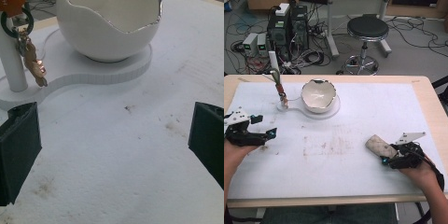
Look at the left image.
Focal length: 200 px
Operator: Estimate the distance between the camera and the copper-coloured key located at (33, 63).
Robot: 8.1 inches
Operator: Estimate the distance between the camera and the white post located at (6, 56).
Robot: 7.8 inches
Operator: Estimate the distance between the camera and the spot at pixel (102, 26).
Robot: 8.7 inches
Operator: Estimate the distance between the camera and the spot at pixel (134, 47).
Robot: 9.9 inches
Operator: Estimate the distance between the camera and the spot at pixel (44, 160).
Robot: 7.2 inches
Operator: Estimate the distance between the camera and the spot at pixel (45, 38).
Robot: 12.4 inches
